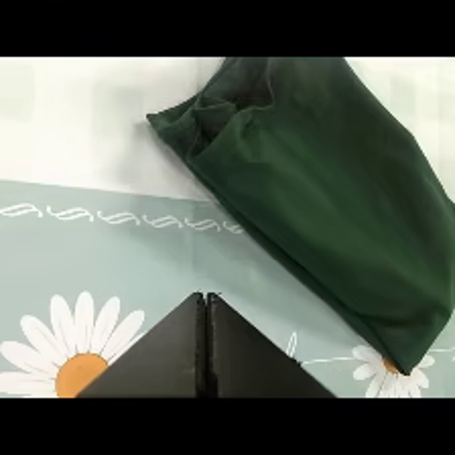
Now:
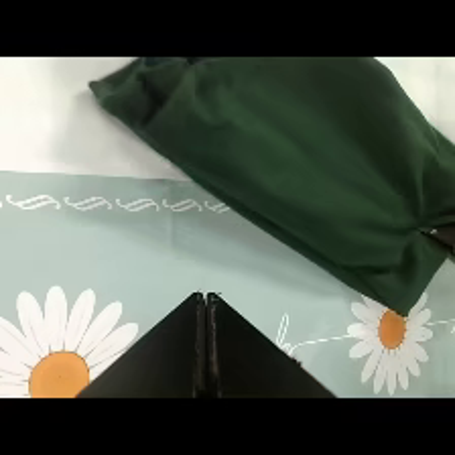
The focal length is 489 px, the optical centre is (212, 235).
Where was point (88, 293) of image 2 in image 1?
[114, 301]
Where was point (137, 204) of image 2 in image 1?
[162, 221]
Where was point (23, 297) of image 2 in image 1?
[55, 300]
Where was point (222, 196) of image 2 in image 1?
[240, 217]
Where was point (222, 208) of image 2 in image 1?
[238, 229]
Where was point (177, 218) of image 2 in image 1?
[197, 236]
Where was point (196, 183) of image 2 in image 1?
[216, 205]
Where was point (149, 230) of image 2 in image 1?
[172, 245]
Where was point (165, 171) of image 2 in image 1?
[189, 192]
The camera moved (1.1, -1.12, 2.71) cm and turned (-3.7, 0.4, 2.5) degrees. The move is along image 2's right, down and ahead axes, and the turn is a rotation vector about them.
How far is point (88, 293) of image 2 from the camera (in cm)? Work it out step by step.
In image 1: (114, 301)
Lens distortion: small
With the camera's turn undone = (114, 301) rotated by (3.7, -0.4, -2.5) degrees = (113, 273)
Parallax in x = 113 - 88 = 25 px
Pixels from centre = 113 - 212 = -99 px
Depth = (focal length * move right - pixels from centre * move ahead) / parallax = (489 * 1.1 - (-99) * 2.71) / 25 = (537.9 - (-268.29)) / 25 = 806.19 / 25 = 32.2 cm
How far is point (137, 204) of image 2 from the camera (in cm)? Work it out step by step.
In image 1: (162, 221)
Lens distortion: small
With the camera's turn undone = (162, 221) rotated by (3.7, -0.4, -2.5) degrees = (157, 192)
Parallax in x = 157 - 137 = 20 px
Pixels from centre = 157 - 212 = -55 px
Depth = (focal length * move right - pixels from centre * move ahead) / parallax = (489 * 1.1 - (-55) * 2.71) / 20 = (537.9 - (-149.05)) / 20 = 686.95 / 20 = 34.3 cm
